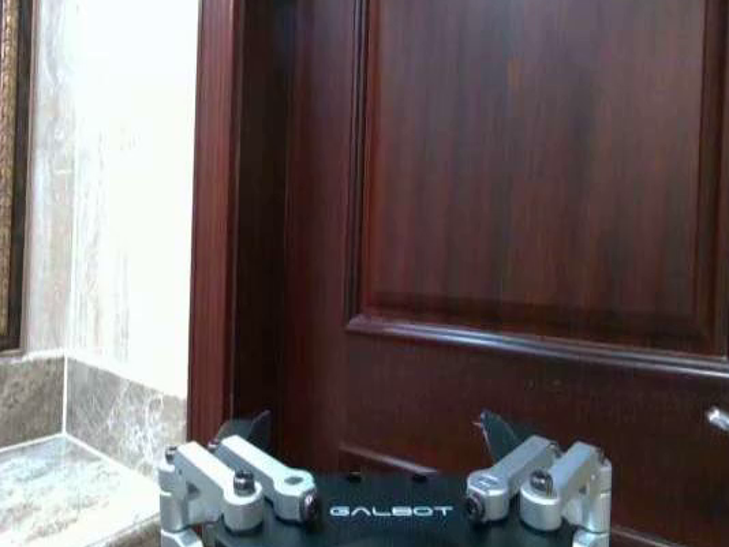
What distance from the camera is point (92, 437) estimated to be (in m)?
0.750

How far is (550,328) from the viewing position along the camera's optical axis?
48.6 cm

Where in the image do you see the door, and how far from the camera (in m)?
[554, 160], 0.491 m

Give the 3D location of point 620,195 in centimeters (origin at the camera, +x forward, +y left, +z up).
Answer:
(45.7, -26.2, 6.0)

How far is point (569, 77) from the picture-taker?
0.486 meters

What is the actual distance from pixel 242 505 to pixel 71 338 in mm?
867

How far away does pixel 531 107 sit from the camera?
1.660ft

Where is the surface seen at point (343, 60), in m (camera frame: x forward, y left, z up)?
(0.641, 0.031, 0.232)

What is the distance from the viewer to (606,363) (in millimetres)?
457

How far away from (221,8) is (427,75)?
0.292 m

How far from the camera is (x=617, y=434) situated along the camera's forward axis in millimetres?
449

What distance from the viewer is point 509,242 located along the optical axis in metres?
0.513

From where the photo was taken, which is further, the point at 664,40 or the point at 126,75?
the point at 126,75

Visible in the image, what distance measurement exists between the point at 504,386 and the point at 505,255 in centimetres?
11.3

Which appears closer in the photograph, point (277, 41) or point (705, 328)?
point (705, 328)

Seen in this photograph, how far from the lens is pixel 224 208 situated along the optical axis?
23.42 inches

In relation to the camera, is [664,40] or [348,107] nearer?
[664,40]

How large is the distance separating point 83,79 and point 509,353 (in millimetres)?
860
